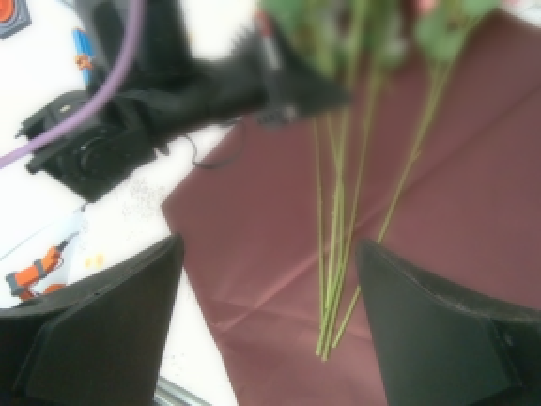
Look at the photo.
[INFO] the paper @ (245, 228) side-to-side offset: Left: 4 cm
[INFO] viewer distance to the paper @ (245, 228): 51 cm
